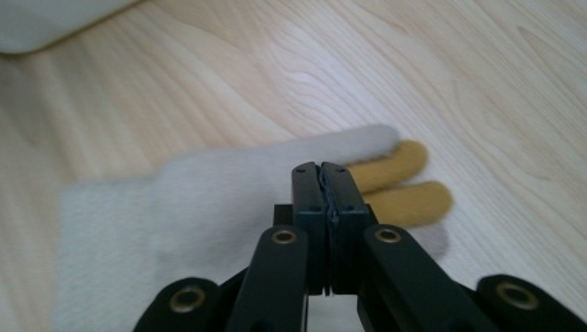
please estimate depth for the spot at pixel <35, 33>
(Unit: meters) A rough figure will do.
Approximately 0.19 m

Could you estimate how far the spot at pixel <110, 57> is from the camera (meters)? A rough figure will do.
Approximately 0.19 m

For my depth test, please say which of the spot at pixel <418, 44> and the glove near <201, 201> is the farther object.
The spot at pixel <418, 44>

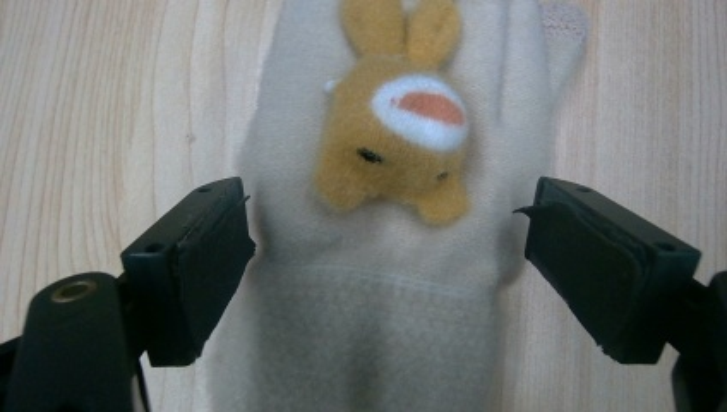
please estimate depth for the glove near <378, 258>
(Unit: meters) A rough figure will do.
Approximately 0.10 m

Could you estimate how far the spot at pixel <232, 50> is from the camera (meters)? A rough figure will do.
Approximately 0.15 m

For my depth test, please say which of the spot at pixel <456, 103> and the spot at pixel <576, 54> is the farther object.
The spot at pixel <576, 54>

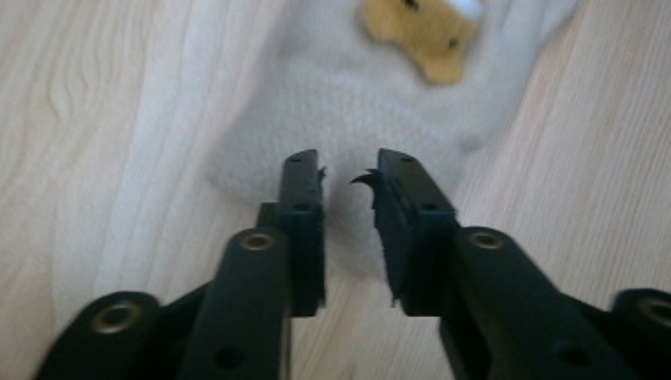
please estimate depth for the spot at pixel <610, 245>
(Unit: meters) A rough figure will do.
Approximately 0.16 m

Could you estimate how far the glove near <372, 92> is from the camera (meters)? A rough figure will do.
Approximately 0.13 m

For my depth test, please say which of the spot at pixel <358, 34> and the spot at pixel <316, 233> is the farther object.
The spot at pixel <358, 34>

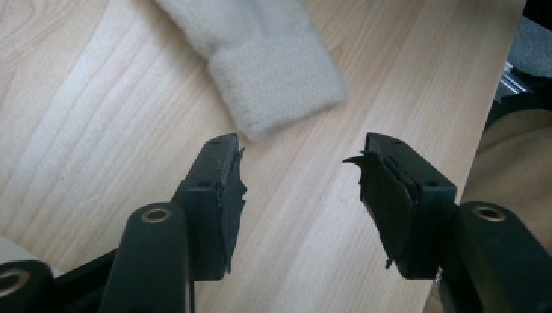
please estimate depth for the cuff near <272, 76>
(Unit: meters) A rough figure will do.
Approximately 0.19 m

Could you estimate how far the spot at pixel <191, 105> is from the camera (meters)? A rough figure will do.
Approximately 0.19 m

